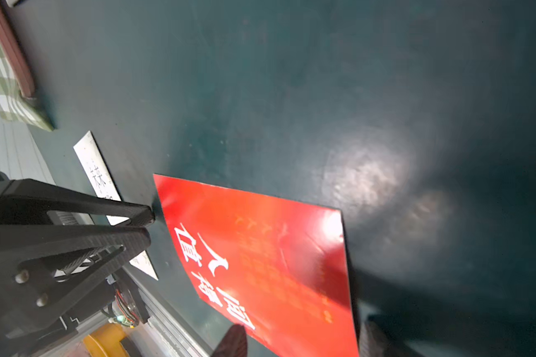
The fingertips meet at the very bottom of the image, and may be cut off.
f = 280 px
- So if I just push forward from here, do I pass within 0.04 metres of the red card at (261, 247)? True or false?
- True
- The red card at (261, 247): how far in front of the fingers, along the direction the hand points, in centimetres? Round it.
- 4 centimetres
